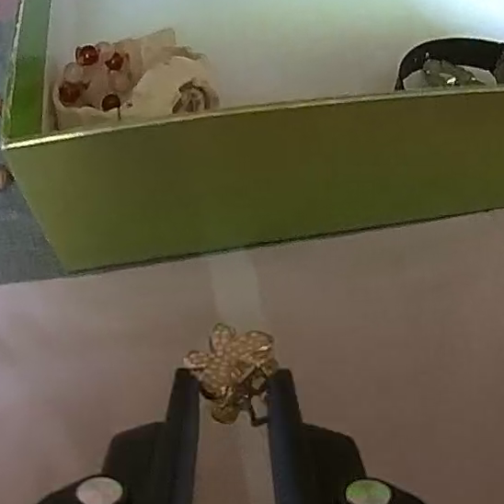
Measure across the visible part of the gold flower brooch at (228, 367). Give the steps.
True span ≈ 2.2 cm
Edge pixels: (211, 417), (242, 331)
Span in pixels = √((242 - 211)² + (417 - 331)²) = 91 px
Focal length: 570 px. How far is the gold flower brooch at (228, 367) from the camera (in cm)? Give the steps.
Depth = focal length × true span / span in pixels = 570 × 2.2 / 91 = 13.8 cm
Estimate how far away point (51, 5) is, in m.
0.216
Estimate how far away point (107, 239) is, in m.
0.184
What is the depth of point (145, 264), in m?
0.202
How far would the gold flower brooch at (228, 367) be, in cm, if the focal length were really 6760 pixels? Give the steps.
Depth = focal length × true span / span in pixels = 6760 × 2.2 / 91 = 163.4 cm
